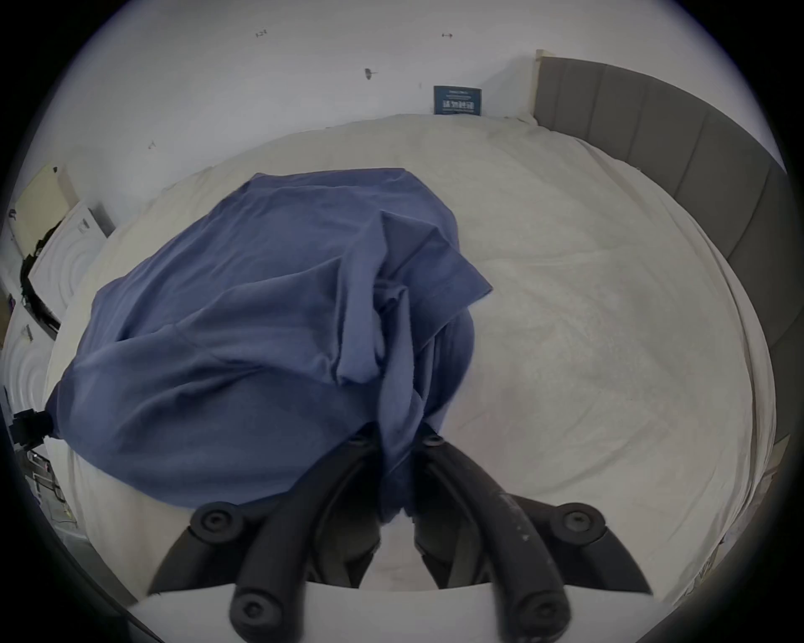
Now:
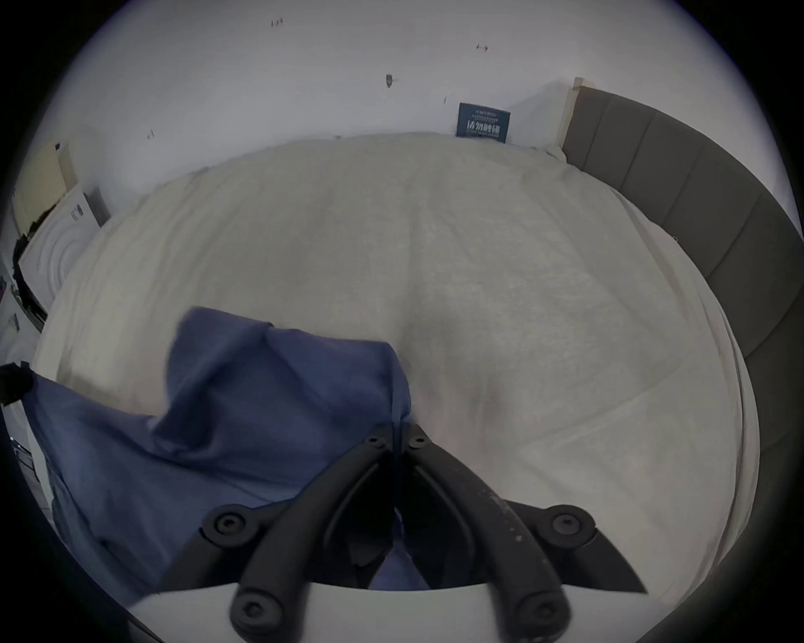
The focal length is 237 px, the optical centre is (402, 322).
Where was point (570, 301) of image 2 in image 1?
[524, 193]
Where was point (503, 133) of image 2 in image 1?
[477, 108]
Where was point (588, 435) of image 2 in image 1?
[554, 264]
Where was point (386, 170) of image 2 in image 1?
[373, 140]
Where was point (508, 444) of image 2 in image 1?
[481, 262]
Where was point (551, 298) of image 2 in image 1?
[507, 191]
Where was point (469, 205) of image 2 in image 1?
[441, 151]
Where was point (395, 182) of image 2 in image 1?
[382, 145]
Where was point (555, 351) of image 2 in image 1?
[512, 216]
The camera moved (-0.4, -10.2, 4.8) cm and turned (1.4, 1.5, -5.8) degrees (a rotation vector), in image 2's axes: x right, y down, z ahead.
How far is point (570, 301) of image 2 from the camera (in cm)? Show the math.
In image 1: (524, 193)
Lens distortion: too large to triangulate
Depth ~ 17.0 cm
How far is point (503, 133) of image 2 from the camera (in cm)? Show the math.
In image 1: (477, 108)
Lens distortion: too large to triangulate
Depth ~ 59.2 cm
